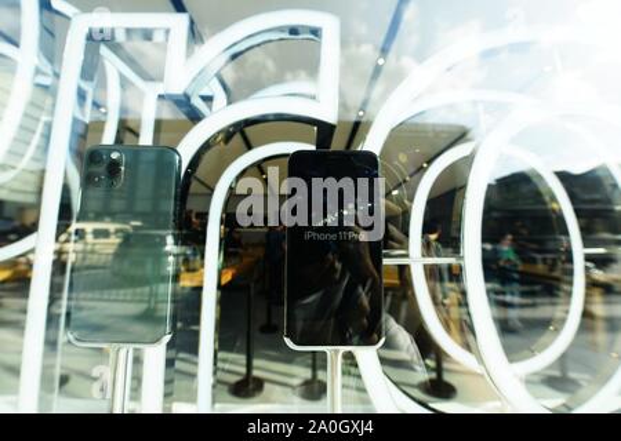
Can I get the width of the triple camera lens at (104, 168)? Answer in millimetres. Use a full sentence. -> The triple camera lens at (104, 168) has a width of 28 millimetres.
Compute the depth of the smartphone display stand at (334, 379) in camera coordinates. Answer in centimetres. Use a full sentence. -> In this image, the depth of the smartphone display stand at (334, 379) is roughly 25.8 centimetres.
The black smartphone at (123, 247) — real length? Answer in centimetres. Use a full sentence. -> The true length of the black smartphone at (123, 247), not its pixel size, is 14.7 centimetres.
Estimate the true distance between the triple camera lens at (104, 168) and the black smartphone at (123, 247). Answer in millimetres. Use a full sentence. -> Going straight from the triple camera lens at (104, 168) to the black smartphone at (123, 247) covers 59 millimetres.
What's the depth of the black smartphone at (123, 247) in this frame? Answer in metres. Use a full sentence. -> In this image, the depth of the black smartphone at (123, 247) is roughly 0.285 metres.
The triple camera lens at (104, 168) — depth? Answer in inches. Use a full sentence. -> Looking through the camera, the triple camera lens at (104, 168) is about 10.8 inches away.
